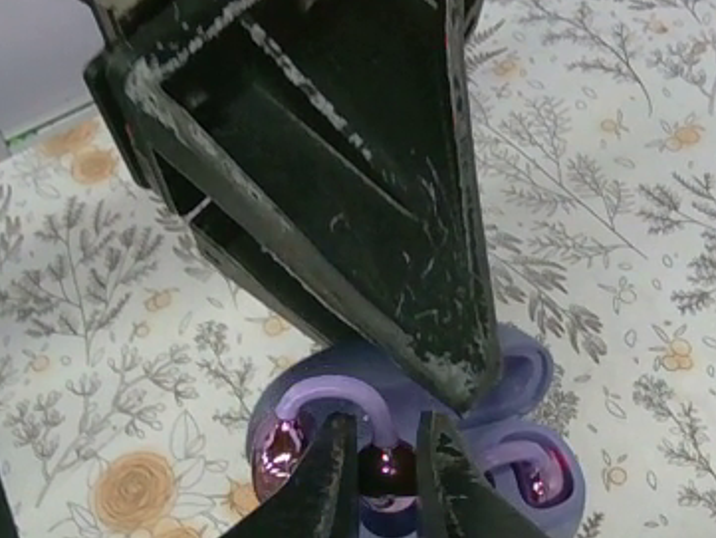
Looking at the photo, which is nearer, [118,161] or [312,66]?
[312,66]

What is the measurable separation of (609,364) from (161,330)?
22.5 cm

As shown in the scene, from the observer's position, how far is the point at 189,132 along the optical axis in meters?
0.15

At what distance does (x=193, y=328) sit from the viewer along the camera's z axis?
0.44 m

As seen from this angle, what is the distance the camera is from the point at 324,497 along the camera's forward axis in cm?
10.3

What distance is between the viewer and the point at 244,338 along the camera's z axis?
435mm

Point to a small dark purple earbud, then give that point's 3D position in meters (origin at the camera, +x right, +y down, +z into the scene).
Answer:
[385, 475], at (0.005, 0.034, 0.140)

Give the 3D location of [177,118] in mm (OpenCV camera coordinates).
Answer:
(-31, -25, 150)

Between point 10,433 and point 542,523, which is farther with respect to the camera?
point 10,433

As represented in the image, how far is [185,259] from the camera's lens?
473 mm

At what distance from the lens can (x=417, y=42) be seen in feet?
0.56

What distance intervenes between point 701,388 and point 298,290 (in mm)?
251

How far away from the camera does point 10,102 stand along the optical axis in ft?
2.07

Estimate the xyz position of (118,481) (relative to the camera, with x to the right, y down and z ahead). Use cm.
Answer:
(-11.1, 9.9, 39.7)

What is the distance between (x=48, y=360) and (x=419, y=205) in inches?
13.31

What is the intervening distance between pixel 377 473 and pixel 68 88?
55.9 centimetres

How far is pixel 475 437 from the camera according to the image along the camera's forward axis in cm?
16.4

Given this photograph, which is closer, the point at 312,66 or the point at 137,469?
the point at 312,66
